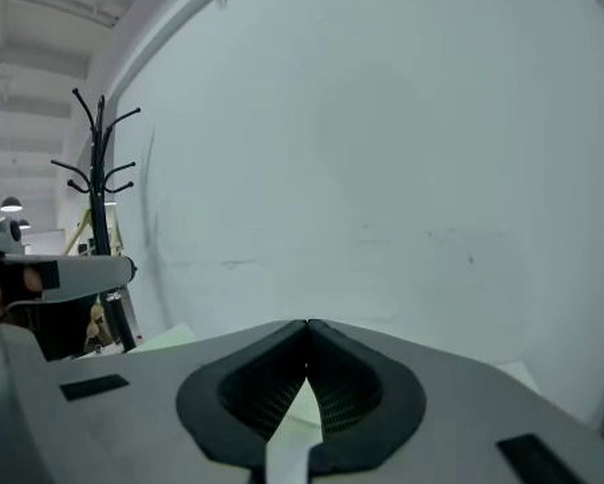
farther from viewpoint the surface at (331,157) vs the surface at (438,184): the surface at (331,157)
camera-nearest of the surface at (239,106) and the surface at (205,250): the surface at (239,106)
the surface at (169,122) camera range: 64.4 cm
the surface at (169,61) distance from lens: 62.5 cm
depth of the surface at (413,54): 29.0 cm
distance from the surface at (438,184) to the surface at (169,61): 117.1 cm
